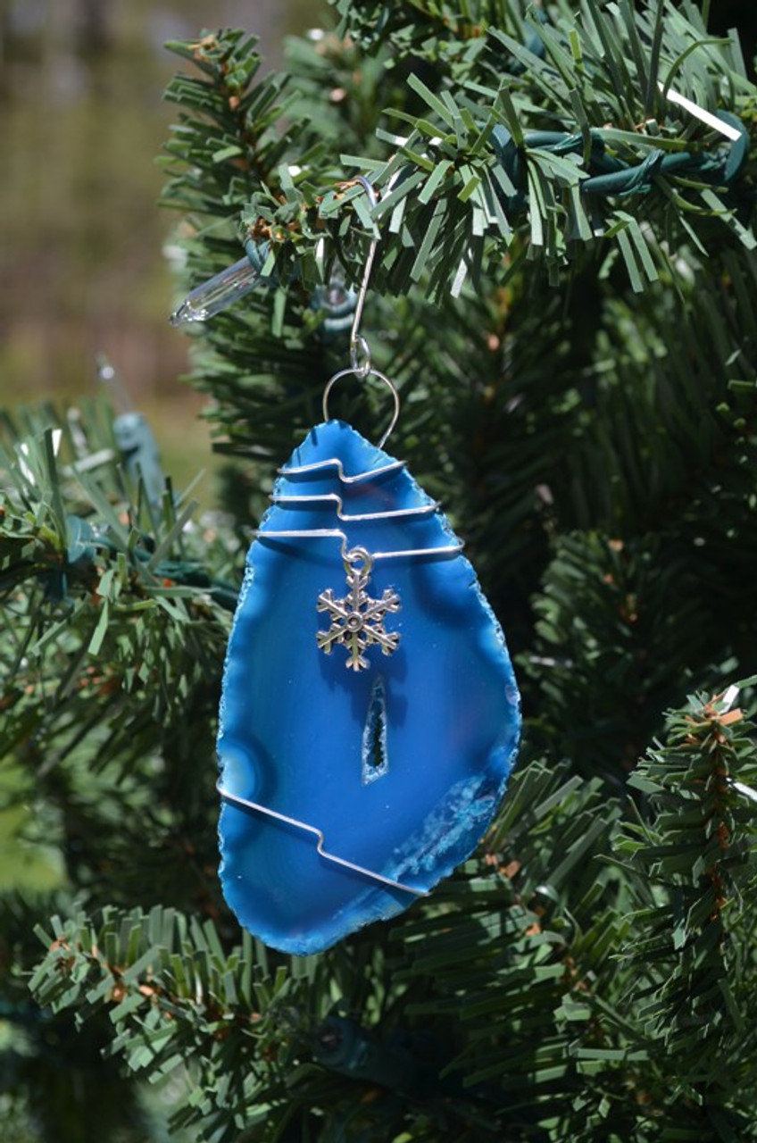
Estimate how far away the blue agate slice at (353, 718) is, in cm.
54.8
